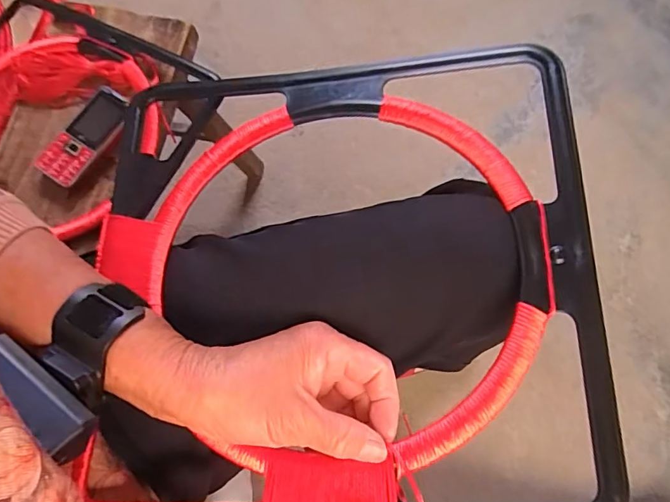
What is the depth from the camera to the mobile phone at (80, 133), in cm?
56.6
